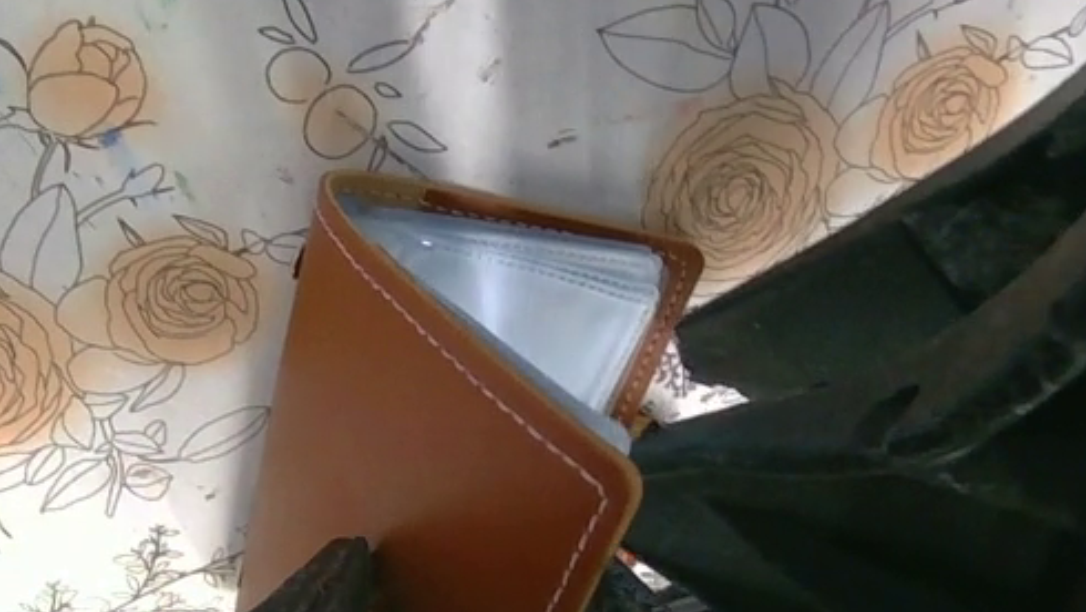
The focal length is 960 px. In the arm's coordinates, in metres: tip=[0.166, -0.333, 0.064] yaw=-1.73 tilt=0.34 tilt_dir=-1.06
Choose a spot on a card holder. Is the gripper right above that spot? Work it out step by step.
Card holder: at (439, 451)
Where the gripper would land: (467, 558)
Error right in the picture ≈ -0.004 m
Error up in the picture ≈ 0.024 m
Picture right, in the arm's axes = (cos(yaw), sin(yaw)) = (cos(-1.73), sin(-1.73)) = (-0.159, -0.987)
Picture up, in the arm's axes = (-sin(yaw), cos(yaw)) = (0.987, -0.159)
Move = error right · picture right + error up · picture up = -0.004 · (-0.159, -0.987) + 0.024 · (0.987, -0.159) = (0.024, 0.000) m
Target = tip + move = (0.166, -0.333) + (0.024, 0.000) = (0.190, -0.333) m
Distance to move = √(0.024² + 0.000²) = 0.024 m
Lined up (within 0.02 m)? 0.024 ≥ 0.02, so no
